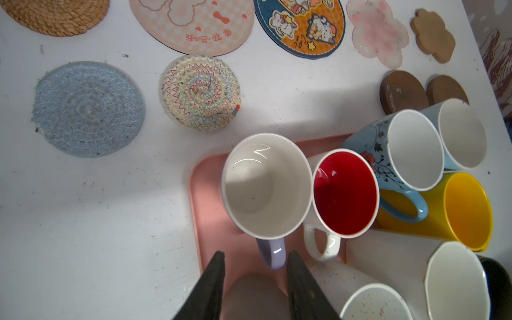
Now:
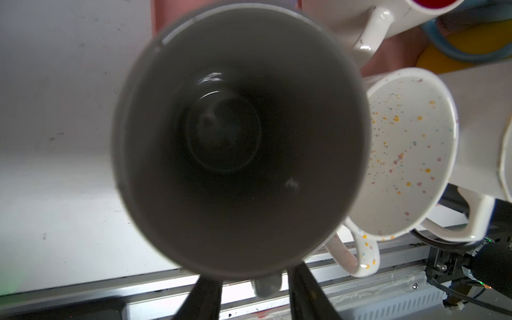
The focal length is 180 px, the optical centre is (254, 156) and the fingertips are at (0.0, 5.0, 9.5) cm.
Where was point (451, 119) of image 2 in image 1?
[399, 302]
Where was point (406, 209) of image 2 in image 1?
out of view
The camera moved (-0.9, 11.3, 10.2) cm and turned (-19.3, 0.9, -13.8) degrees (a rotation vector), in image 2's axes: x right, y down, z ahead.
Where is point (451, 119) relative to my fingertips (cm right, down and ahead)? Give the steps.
In image 1: (399, 302)
Lens distortion: small, but non-square pixels can throw off triangulation
Depth by eye ≈ 10.5 cm
Right of the camera ≈ 11.5 cm
Down from the camera ≈ -2.0 cm
Offset = (right, down, depth) − fingertips = (11.5, -2.0, 10.5) − (0.0, 5.0, 9.5) = (11.5, -7.0, 1.0) cm
If I closed now, would that point be between the fingertips? no
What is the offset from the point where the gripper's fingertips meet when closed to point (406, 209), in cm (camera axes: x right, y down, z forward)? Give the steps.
In image 1: out of view, so can't triangulate
Depth by eye ≈ 11.8 cm
Right of the camera ≈ 9.9 cm
Down from the camera ≈ 3.3 cm
Offset = (right, down, depth) − fingertips = (9.9, 3.3, 11.8) − (0.0, 5.0, 9.5) = (9.9, -1.7, 2.3) cm
If I closed now, would that point be between the fingertips? no
